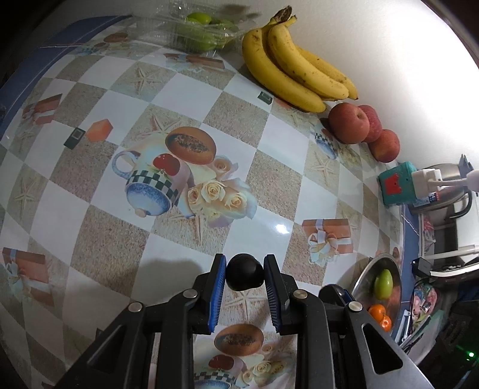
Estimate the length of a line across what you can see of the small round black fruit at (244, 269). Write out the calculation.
Real size ≈ 2.4 cm
Opposite edges: (244, 253), (244, 290)
Size in the image = 290 - 253 = 37 px
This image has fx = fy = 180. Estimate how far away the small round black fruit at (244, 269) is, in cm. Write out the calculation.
Depth = focal length × real size / size in the image = 180 × 2.4 / 37 = 11.7 cm
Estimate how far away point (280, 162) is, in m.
0.205
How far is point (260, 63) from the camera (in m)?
0.194
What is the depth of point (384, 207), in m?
0.297
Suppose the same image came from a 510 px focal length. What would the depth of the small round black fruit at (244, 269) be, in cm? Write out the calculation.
Depth = focal length × real size / size in the image = 510 × 2.4 / 37 = 33.1 cm
